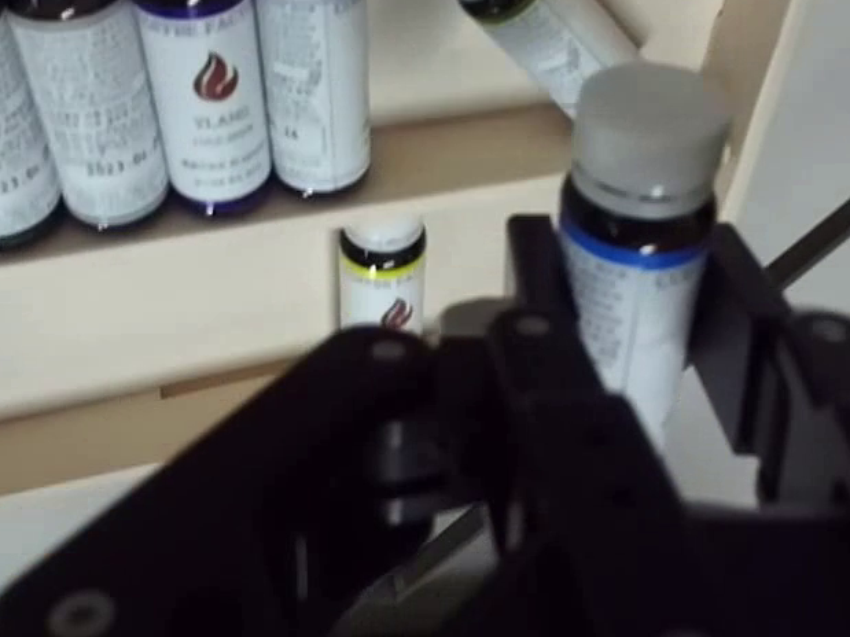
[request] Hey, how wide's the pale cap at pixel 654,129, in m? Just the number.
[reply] 0.022
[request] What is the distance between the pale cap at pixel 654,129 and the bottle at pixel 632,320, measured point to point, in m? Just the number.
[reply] 0.031
